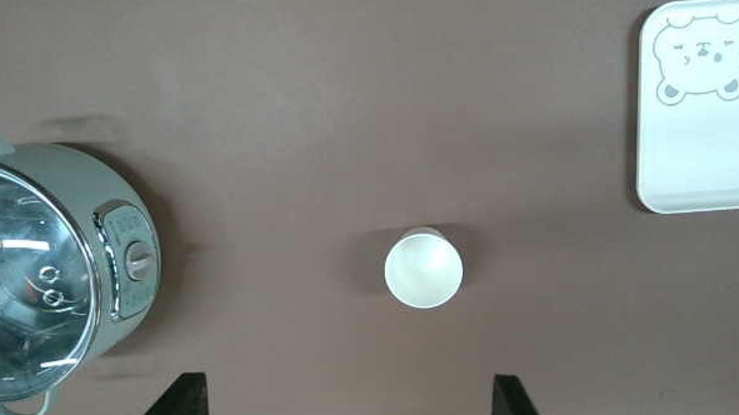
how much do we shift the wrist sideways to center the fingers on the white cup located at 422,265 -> 5.3 cm right.
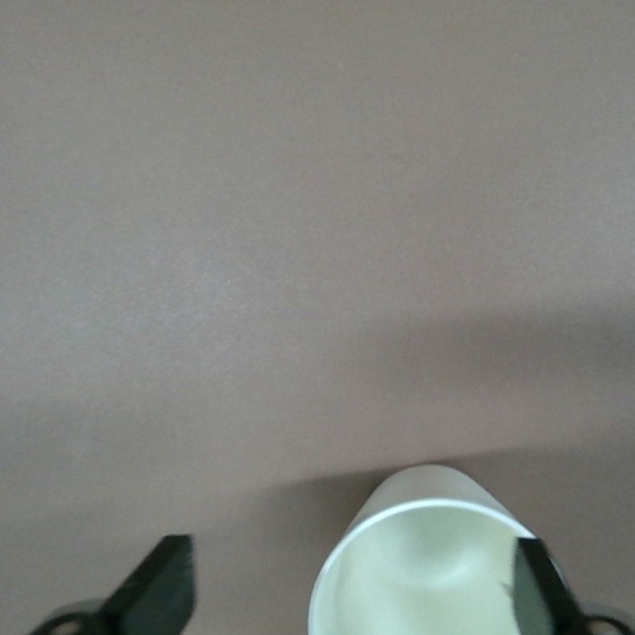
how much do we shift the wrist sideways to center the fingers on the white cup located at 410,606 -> 1.9 cm right.
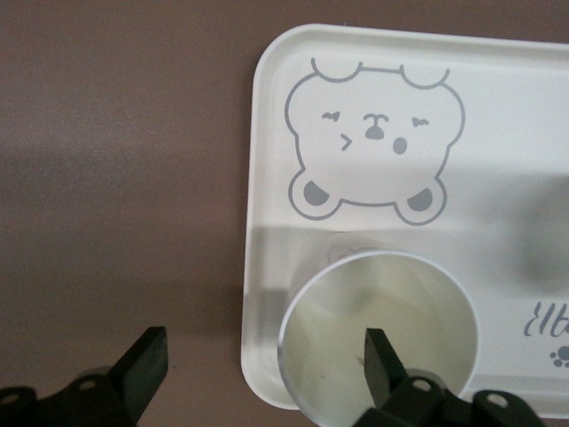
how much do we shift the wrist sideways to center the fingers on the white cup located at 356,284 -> 5.2 cm right.
